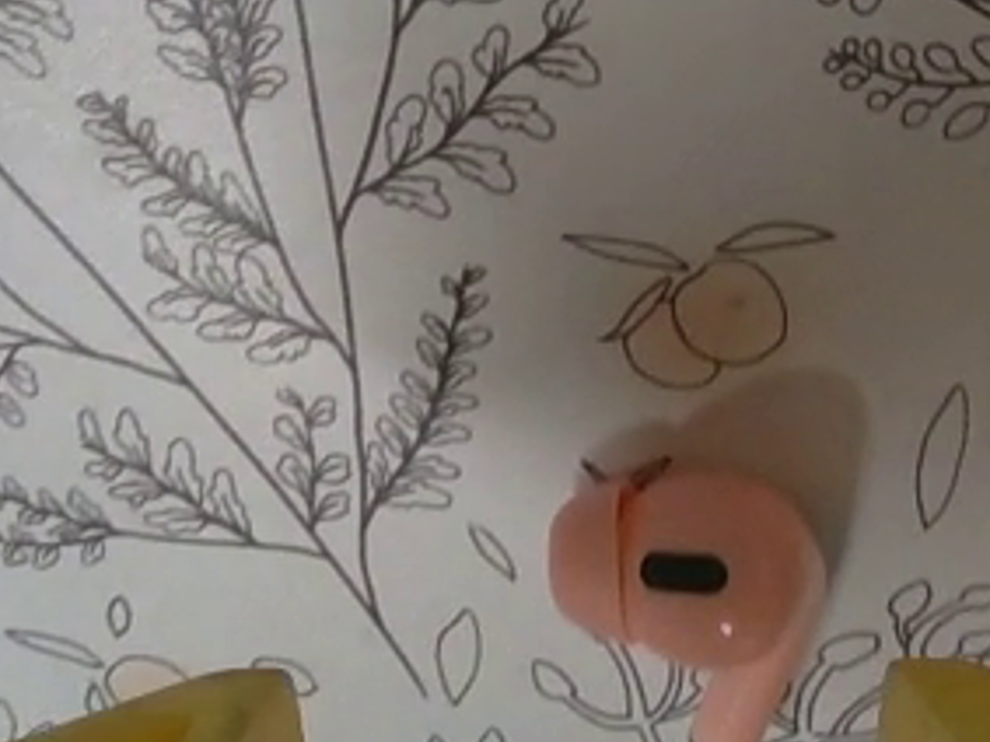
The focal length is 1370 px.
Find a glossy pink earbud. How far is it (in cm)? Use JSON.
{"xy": [690, 565], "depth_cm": 10.1}
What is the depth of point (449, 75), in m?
0.100
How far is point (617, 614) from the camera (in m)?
0.107
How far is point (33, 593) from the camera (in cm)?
12.7
